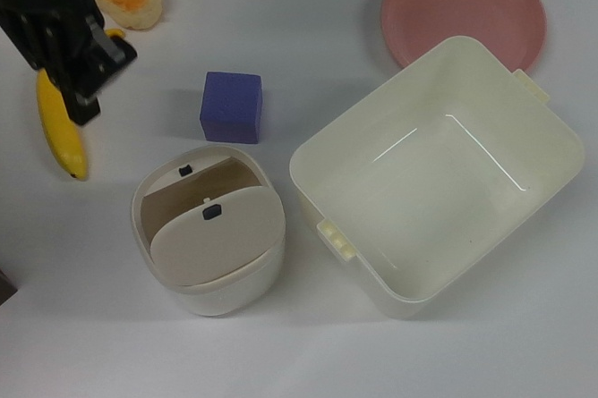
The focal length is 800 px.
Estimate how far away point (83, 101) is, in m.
0.606
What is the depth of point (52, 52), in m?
0.561
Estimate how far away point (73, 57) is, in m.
0.566
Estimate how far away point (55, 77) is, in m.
0.595
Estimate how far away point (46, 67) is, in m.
0.592
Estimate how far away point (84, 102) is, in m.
0.606
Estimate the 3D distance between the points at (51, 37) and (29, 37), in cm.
3.6
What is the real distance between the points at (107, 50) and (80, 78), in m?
0.056
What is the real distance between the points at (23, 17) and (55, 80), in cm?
6.1
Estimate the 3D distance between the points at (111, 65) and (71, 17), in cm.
4.1
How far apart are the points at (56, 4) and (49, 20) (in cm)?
3.7
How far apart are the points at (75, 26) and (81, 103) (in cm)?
9.1
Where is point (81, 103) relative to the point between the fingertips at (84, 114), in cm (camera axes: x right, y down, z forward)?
0.6, -0.8, -2.6
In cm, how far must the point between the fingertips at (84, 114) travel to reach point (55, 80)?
4.5
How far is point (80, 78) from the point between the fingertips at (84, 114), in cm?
5.4
